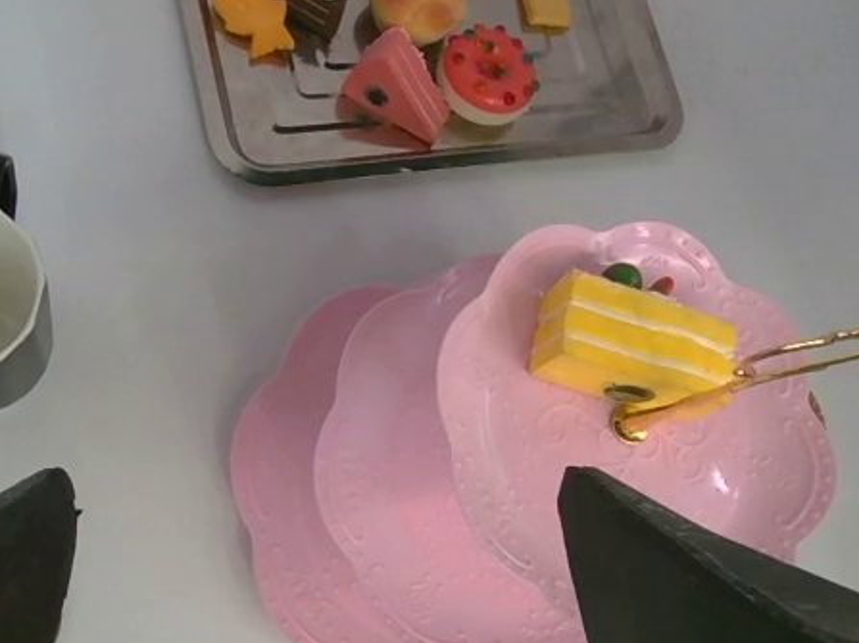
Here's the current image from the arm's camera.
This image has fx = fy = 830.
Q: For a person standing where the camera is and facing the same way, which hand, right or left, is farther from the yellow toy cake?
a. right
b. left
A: b. left
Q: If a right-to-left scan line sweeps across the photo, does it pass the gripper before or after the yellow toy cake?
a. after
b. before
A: a. after
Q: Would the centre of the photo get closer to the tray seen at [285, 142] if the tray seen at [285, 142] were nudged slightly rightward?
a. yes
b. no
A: a. yes
